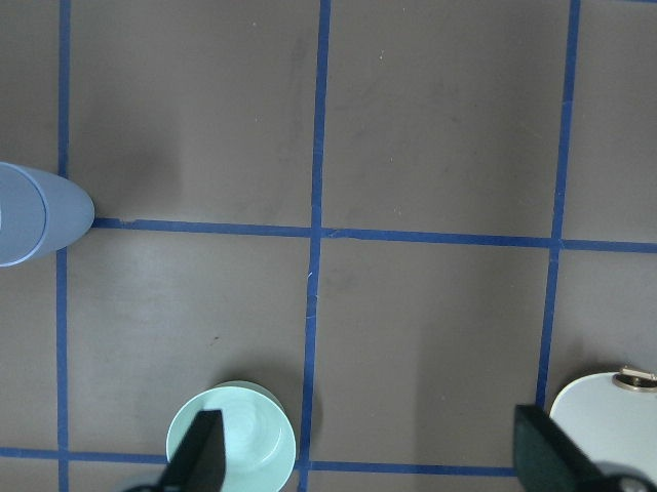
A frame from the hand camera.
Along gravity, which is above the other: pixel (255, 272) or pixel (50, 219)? pixel (50, 219)
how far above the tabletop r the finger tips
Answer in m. approx. 0.306 m
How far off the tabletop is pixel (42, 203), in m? approx. 0.100 m
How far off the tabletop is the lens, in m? approx. 0.460 m
